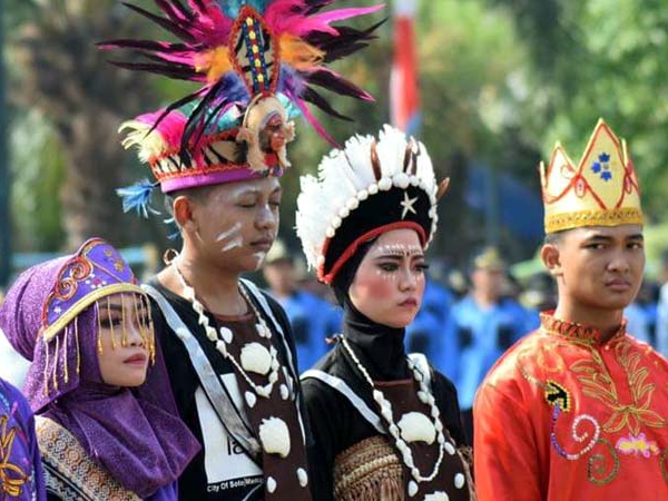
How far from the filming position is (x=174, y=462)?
10518mm

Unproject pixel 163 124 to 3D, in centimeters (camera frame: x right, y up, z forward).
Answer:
(-58, 43, 1156)

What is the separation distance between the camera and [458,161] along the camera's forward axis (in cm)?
6916

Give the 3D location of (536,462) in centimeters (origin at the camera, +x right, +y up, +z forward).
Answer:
(73, -77, 1222)

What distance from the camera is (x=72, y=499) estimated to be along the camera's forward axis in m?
10.4

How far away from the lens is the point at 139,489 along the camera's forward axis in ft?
34.0

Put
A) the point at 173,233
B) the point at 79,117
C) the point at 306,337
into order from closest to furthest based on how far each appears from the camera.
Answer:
the point at 173,233, the point at 306,337, the point at 79,117

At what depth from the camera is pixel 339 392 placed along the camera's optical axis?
11907 mm

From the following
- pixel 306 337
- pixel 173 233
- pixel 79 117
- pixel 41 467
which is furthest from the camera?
pixel 79 117

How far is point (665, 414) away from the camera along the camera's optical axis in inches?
494

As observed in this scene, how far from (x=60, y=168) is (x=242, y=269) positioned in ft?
134

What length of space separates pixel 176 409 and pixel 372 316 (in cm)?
129

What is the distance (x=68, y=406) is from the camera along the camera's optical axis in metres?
10.6

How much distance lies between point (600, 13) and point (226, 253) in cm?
3895

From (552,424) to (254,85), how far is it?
183cm

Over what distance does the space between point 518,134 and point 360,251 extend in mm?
64683

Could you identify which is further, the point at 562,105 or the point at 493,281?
the point at 562,105

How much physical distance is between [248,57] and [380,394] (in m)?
1.33

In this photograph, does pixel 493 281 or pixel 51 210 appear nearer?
pixel 493 281

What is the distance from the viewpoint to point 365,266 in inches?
474

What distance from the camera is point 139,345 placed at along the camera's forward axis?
34.3 ft

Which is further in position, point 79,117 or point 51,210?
point 51,210

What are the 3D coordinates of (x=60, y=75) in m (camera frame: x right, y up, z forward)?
(-3.45, 2.22, 42.74)
